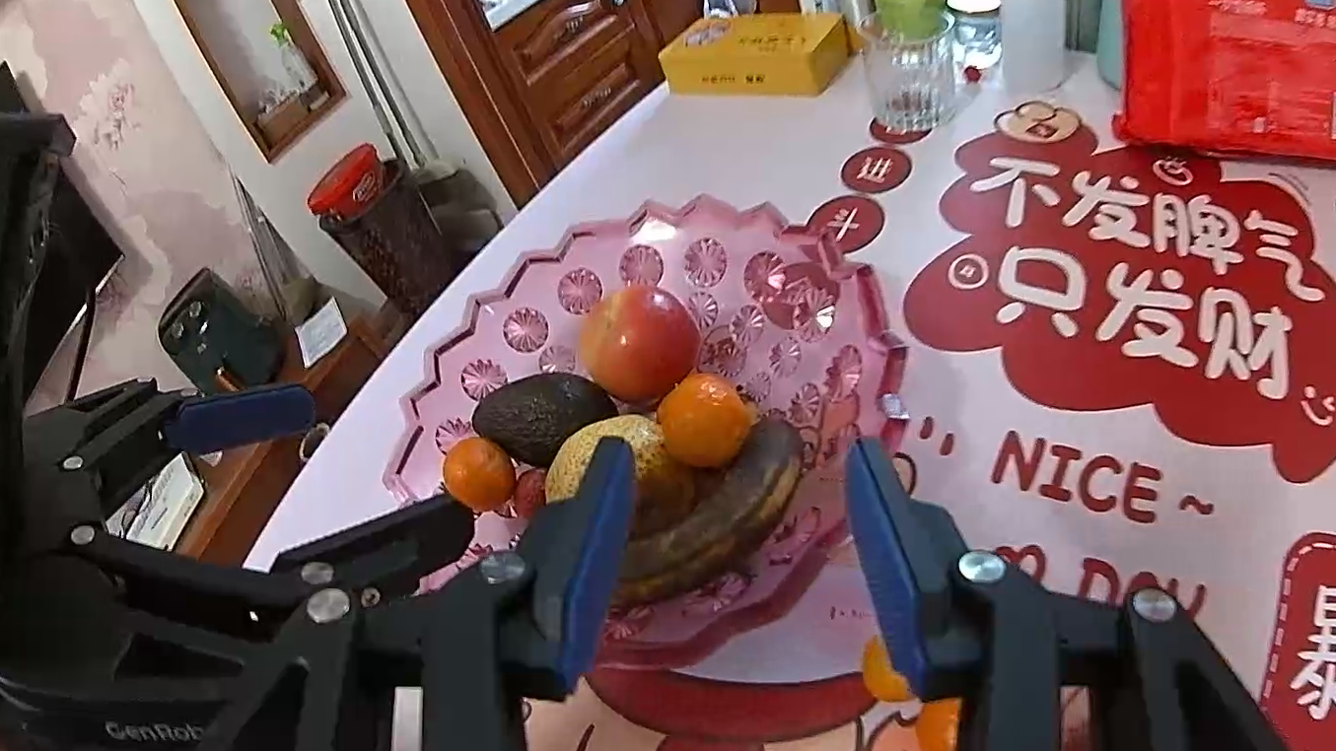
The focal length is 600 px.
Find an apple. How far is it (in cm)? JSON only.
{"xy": [639, 342], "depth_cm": 31.6}
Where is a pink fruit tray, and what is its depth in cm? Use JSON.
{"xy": [560, 298], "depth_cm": 37.7}
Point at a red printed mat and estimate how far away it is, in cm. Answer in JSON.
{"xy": [1152, 258], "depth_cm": 33.5}
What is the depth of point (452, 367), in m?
0.339
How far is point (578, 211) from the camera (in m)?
0.524
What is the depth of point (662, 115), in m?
0.611
